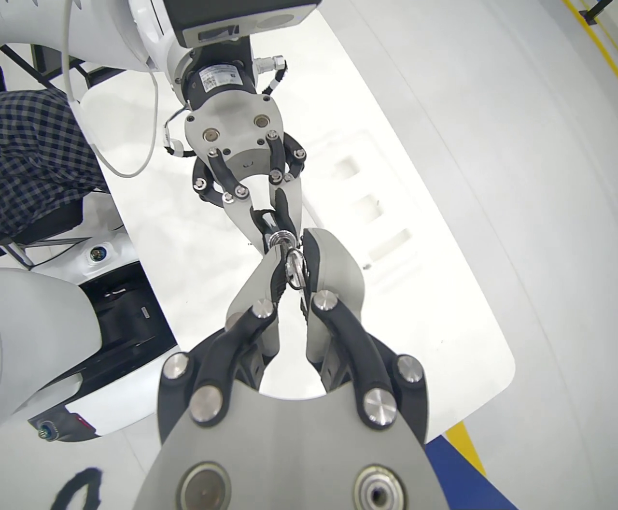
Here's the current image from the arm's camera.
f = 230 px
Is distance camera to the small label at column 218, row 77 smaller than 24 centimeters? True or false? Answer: true
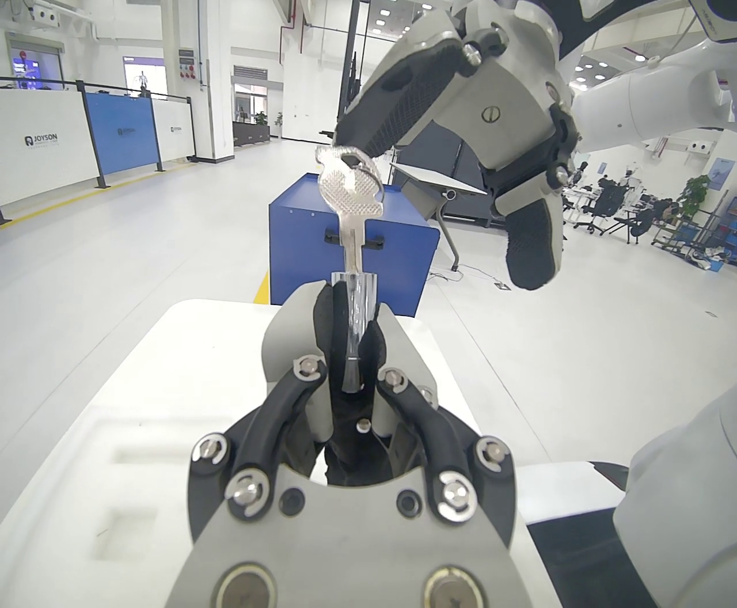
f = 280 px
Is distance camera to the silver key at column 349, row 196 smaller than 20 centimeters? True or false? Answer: true
